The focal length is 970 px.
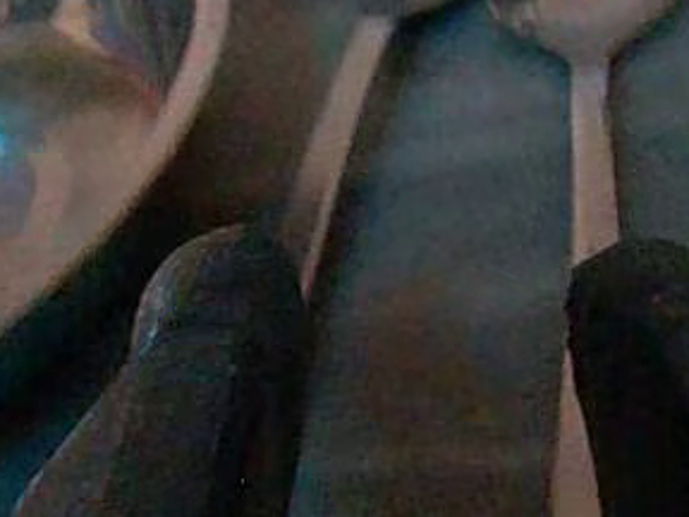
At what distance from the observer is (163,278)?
0.309ft

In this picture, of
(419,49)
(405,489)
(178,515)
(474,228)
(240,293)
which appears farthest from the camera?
(419,49)

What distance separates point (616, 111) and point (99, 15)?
10.0cm

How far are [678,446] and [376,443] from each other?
0.187 ft

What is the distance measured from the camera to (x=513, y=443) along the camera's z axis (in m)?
0.118

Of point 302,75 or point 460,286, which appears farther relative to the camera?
point 302,75

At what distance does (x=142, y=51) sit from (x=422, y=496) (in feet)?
0.334

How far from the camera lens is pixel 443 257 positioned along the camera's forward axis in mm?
139

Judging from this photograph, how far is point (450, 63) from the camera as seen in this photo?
16.3 centimetres

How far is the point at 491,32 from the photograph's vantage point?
0.539ft

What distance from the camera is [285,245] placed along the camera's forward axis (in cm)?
14.8

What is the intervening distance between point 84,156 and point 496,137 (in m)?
0.077

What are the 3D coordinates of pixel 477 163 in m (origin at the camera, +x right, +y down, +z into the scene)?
(0.020, -0.015, 0.148)

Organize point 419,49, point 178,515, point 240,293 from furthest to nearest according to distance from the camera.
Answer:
point 419,49 > point 240,293 > point 178,515

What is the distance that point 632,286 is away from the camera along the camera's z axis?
87mm

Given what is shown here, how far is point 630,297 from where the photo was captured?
85 mm

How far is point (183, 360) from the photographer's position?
0.246 ft

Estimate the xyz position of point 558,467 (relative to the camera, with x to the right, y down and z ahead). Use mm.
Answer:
(24, 24, 111)

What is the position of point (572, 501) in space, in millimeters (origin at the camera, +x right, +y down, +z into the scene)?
(25, 26, 106)

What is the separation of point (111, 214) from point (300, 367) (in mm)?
47

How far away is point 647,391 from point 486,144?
0.077 m

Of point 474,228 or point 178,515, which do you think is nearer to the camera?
point 178,515

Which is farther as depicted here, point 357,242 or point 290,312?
point 357,242
